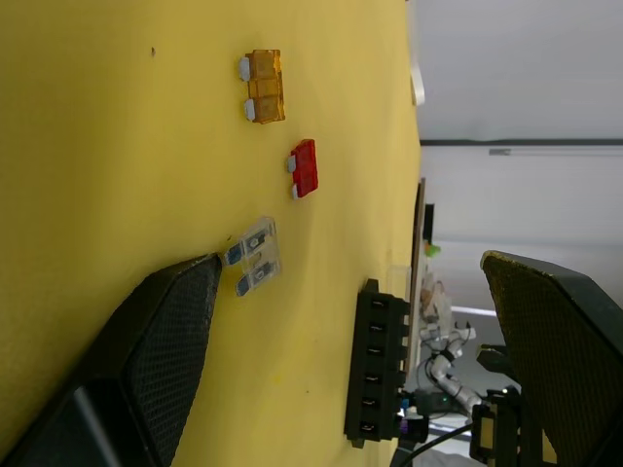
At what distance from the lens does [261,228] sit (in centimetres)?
11.3

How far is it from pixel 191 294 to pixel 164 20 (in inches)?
2.15

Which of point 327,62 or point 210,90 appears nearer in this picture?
point 210,90

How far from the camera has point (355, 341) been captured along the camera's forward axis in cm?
24.0

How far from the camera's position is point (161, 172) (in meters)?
0.077

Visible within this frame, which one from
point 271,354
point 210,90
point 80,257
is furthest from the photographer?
point 271,354

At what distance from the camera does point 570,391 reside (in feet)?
0.206

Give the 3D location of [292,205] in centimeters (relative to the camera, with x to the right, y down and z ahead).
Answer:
(-0.4, -0.9, 14.0)

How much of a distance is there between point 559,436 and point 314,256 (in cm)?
11.0

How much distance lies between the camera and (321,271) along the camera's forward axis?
174 mm

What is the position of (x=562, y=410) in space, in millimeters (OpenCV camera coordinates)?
(46, 32, 65)

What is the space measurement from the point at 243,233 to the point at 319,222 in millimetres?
66

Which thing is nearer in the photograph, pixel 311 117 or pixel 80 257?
pixel 80 257

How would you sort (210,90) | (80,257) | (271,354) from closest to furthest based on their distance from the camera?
(80,257) → (210,90) → (271,354)

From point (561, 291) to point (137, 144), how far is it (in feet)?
0.267

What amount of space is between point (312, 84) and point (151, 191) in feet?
0.321

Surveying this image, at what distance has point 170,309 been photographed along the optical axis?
2.68 inches

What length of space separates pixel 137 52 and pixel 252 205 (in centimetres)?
5.1

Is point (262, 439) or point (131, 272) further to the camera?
point (262, 439)

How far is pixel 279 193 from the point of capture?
0.422 feet

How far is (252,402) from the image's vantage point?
0.375ft

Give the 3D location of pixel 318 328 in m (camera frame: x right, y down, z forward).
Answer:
(0.007, 0.045, 0.174)

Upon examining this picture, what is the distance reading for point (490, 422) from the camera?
254 millimetres
